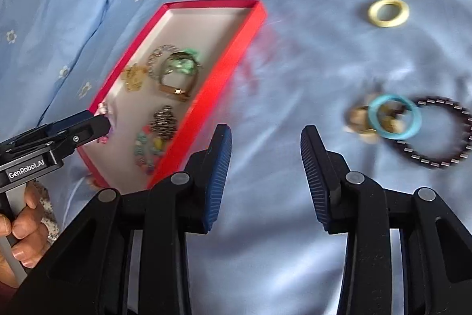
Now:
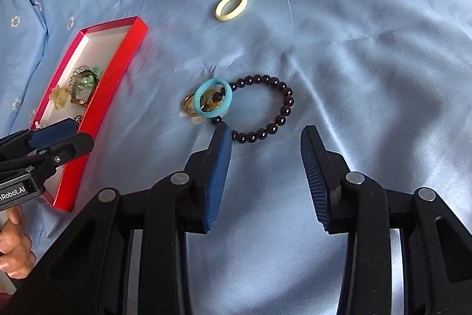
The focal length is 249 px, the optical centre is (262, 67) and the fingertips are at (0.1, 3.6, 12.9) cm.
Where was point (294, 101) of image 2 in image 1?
out of view
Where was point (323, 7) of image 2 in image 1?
out of view
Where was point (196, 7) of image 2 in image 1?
[334, 3]
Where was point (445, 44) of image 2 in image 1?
out of view
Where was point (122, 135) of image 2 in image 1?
[253, 145]
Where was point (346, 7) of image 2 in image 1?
out of view
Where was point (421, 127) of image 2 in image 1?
out of view
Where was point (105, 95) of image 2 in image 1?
[215, 88]
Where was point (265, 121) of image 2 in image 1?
[451, 148]
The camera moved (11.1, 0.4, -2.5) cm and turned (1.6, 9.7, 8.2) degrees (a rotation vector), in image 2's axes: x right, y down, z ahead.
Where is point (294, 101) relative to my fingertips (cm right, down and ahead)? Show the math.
In image 1: out of view, so can't triangulate
Depth ≈ 17.2 cm
Right of the camera = (x - centre x) * depth / focal length = (294 - 262) * 17.2 / 249 = 2.2 cm
Down from the camera = (y - centre y) * depth / focal length = (101 - 67) * 17.2 / 249 = 2.3 cm
Offset = (right, down, depth) - fingertips = (2.2, 2.3, 17.2) - (0.1, 3.6, 12.9) = (2.1, -1.3, 4.3) cm
Between the fingers? no
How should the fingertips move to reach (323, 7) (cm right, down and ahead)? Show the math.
In image 1: out of view, so can't triangulate
Depth ≈ 20.7 cm
Right of the camera ≈ 5.3 cm
Down from the camera ≈ -5.2 cm
Offset = (right, down, depth) - fingertips = (5.3, -5.2, 20.7) - (0.1, 3.6, 12.9) = (5.2, -8.8, 7.8) cm
Between the fingers? no
